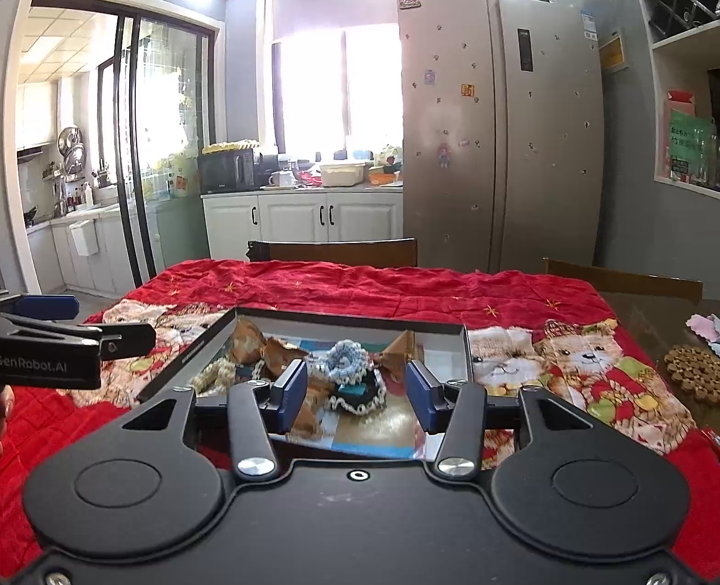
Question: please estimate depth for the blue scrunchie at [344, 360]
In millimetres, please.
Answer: 381 mm

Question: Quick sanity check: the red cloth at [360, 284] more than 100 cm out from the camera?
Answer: Nope

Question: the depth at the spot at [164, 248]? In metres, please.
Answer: 2.000 m

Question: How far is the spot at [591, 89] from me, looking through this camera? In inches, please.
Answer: 40.3 in

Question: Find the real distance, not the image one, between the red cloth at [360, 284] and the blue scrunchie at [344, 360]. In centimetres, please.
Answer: 26.3 cm

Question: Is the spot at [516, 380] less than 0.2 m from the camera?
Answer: Nope

